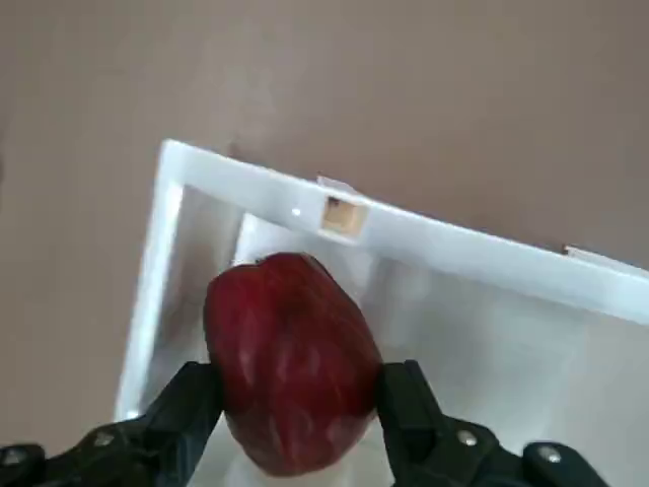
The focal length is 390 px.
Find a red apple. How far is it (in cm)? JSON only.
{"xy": [292, 361], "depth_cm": 11.9}
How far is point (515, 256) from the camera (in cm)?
9.3
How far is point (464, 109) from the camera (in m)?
0.192
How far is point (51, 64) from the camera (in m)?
0.185
